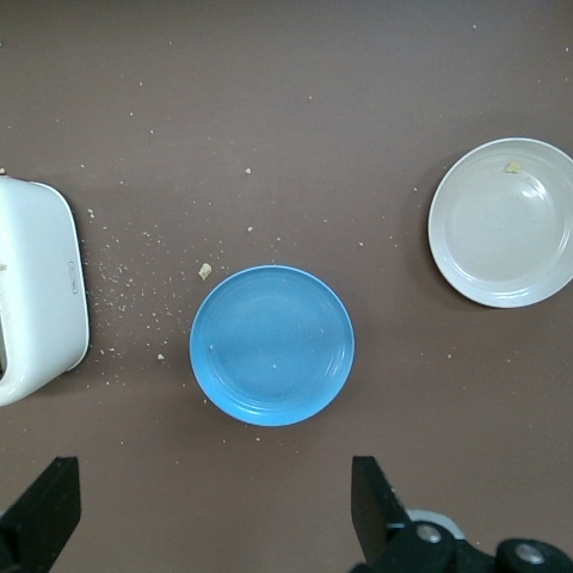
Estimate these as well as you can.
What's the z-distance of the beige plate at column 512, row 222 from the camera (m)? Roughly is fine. Looks like 0.55 m.
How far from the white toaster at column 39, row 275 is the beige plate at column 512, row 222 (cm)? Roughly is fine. roughly 53 cm
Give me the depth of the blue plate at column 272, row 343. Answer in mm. The blue plate at column 272, row 343 sits about 575 mm away.
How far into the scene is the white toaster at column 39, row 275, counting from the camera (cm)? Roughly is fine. It's about 45 cm away.
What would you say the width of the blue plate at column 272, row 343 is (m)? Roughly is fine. Just about 0.20 m.
